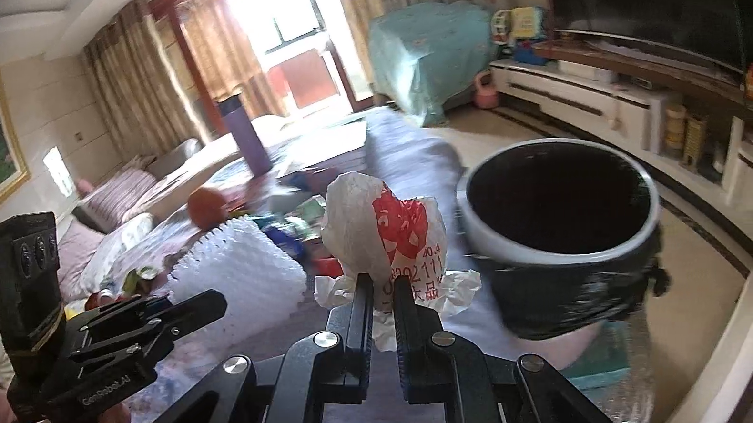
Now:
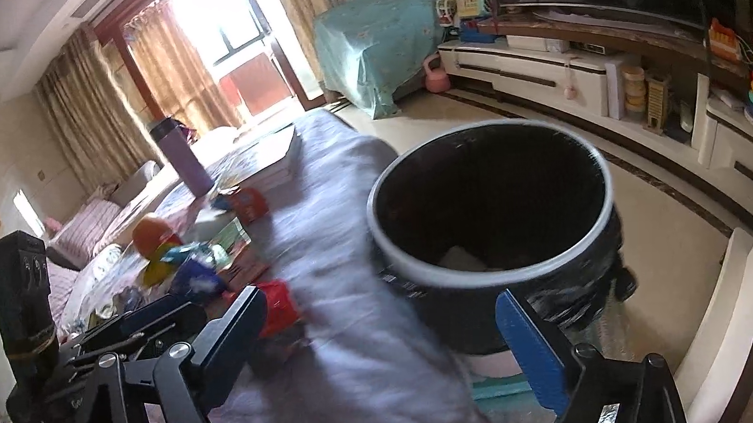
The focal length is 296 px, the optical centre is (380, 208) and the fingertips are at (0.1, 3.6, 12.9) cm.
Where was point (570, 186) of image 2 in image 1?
[620, 198]
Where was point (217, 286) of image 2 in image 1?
[300, 253]
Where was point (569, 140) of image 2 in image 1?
[622, 162]
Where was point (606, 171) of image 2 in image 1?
[653, 189]
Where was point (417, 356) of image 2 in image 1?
[497, 326]
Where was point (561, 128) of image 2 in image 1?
[616, 152]
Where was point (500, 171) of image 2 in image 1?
[561, 183]
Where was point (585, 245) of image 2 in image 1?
[635, 242]
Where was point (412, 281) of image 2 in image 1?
[502, 257]
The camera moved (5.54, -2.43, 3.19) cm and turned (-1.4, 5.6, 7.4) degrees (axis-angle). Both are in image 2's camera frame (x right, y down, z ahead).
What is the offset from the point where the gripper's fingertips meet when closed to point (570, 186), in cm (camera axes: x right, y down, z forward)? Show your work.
In image 1: (620, 198)
Lens distortion: too large to triangulate
Estimated depth ≈ 23.2 cm
Right of the camera ≈ 17.5 cm
Down from the camera ≈ -2.1 cm
Offset = (right, down, depth) - fingertips = (17.5, -2.1, 23.2) - (0.1, 3.6, 12.9) = (17.4, -5.7, 10.3) cm
Between the fingers? no
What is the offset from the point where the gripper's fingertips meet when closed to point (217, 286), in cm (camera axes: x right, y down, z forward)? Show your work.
In image 1: (300, 253)
Lens distortion: too large to triangulate
Estimated depth ≈ 25.0 cm
Right of the camera ≈ -15.9 cm
Down from the camera ≈ 7.6 cm
Offset = (right, down, depth) - fingertips = (-15.9, 7.6, 25.0) - (0.1, 3.6, 12.9) = (-16.0, 4.0, 12.1) cm
Between the fingers? no
